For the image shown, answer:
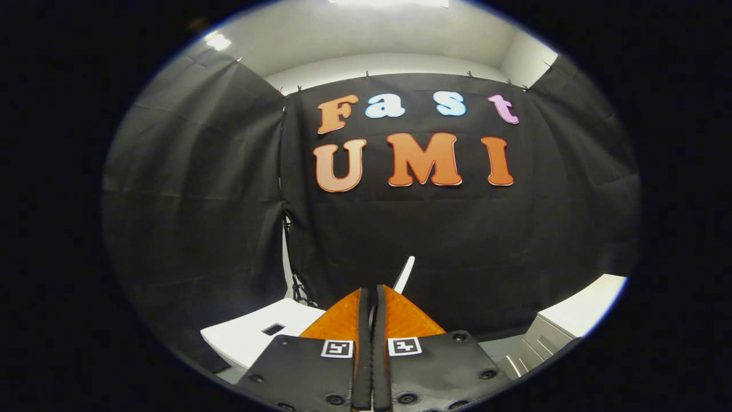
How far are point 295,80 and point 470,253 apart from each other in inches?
78.52

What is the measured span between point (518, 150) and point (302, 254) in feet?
5.087

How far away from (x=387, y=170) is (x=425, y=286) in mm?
734

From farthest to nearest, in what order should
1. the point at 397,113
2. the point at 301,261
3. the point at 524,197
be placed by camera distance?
1. the point at 301,261
2. the point at 397,113
3. the point at 524,197

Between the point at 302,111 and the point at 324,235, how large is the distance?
1.033m

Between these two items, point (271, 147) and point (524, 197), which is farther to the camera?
point (271, 147)

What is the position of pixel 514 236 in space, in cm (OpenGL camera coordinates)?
(77.6, -14.2, -78.9)

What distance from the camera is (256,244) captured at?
0.845 metres

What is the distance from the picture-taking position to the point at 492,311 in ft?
2.637

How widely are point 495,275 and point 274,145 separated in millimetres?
1624

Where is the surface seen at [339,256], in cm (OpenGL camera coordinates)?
(-18.7, -29.0, -106.4)

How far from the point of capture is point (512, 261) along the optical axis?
0.788 m

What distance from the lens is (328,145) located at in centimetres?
104.2

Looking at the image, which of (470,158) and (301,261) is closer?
(470,158)

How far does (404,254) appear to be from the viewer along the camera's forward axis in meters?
0.939

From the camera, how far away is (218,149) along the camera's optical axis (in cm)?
62.0

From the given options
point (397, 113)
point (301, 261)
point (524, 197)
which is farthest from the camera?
point (301, 261)

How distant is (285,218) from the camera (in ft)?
3.619

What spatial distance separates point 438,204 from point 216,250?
1074 millimetres

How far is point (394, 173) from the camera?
934 mm

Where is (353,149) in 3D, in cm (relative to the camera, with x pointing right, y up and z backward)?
(-10.2, 41.7, -99.6)

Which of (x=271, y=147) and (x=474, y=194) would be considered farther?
(x=271, y=147)

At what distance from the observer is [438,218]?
34.99 inches
